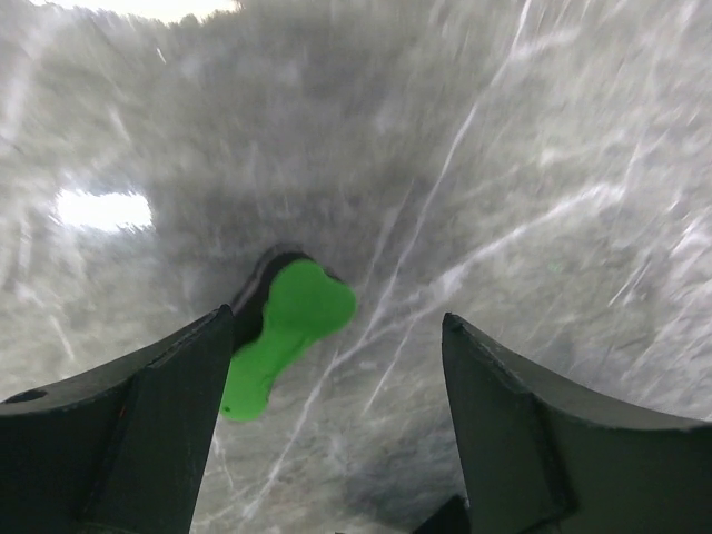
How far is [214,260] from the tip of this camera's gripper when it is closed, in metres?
0.055

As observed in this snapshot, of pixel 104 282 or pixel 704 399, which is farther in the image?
pixel 704 399

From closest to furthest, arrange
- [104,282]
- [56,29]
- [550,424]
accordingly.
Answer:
1. [550,424]
2. [56,29]
3. [104,282]

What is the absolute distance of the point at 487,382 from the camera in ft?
0.322

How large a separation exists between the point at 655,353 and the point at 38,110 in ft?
1.059

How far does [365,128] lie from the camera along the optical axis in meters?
0.159

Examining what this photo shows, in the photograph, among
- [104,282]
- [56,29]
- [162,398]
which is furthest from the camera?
[104,282]

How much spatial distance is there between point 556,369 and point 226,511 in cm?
19.5

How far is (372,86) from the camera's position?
0.503ft

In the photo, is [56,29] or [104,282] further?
[104,282]

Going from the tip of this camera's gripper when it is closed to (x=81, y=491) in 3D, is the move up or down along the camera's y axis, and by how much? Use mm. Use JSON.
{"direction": "down", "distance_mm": 17}

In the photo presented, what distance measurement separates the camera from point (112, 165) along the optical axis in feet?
0.470

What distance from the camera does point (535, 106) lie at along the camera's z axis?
0.565ft

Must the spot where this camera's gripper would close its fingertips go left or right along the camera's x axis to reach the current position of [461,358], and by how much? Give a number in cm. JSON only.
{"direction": "right", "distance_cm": 3.6}

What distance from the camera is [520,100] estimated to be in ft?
0.556

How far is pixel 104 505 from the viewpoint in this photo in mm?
74

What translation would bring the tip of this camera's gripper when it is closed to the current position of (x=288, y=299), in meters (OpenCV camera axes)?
(-0.018, -0.007, 0.009)

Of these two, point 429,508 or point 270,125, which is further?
point 429,508

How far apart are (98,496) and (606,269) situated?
0.754 feet

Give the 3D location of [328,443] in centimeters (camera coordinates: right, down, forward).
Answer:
(-1.3, 8.9, 22.3)

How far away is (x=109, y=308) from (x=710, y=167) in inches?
10.89

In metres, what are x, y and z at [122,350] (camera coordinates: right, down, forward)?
(-0.093, 0.032, 0.173)

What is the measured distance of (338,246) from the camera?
0.177m

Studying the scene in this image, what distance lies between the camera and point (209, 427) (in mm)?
127

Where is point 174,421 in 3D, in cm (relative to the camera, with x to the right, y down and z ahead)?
(-4.2, 3.5, 10.1)

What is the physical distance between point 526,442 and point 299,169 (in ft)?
0.388

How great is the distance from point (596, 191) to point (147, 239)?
0.192m
